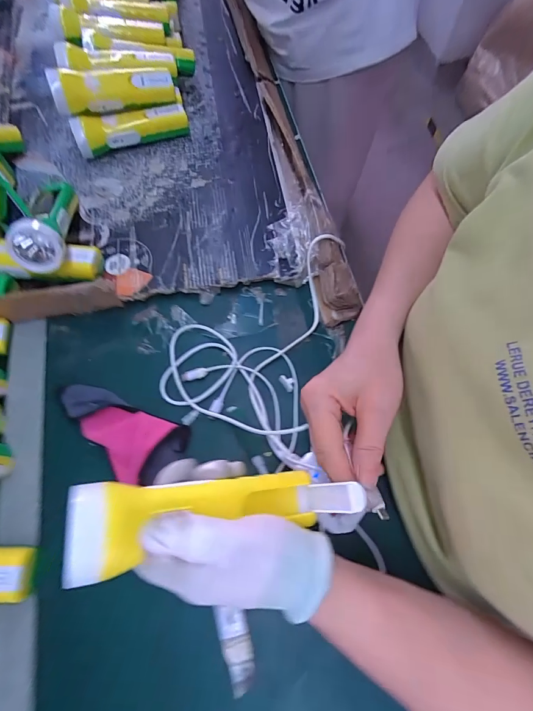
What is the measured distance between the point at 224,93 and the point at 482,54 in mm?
1672

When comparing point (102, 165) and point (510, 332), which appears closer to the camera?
point (510, 332)

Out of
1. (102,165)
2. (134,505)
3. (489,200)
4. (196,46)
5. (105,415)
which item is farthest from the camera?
(196,46)

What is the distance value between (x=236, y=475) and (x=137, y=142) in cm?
52.5

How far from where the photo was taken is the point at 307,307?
1.445 ft

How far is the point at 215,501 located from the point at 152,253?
0.35m

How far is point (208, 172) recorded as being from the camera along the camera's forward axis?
52.0 cm

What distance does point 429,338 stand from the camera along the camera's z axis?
0.889 ft

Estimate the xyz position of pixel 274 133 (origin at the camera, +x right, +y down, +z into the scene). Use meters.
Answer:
(0.013, -0.345, 0.540)

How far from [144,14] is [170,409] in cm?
66.9

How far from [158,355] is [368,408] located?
0.26 meters

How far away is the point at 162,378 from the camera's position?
400 mm

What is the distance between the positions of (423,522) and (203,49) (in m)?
0.83

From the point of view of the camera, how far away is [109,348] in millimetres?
423

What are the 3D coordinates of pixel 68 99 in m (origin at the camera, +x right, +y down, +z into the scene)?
(-0.272, -0.352, 0.477)

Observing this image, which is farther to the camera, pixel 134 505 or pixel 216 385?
pixel 216 385

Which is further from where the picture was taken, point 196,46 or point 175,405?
point 196,46

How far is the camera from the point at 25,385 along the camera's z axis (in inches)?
16.08

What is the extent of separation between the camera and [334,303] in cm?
42.4

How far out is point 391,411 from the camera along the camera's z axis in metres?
0.26

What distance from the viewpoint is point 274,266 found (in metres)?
0.45

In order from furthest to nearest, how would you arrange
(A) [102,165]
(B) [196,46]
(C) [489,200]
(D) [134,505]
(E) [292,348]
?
1. (B) [196,46]
2. (A) [102,165]
3. (E) [292,348]
4. (C) [489,200]
5. (D) [134,505]

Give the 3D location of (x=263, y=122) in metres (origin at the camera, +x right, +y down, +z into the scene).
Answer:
(-0.004, -0.380, 0.566)
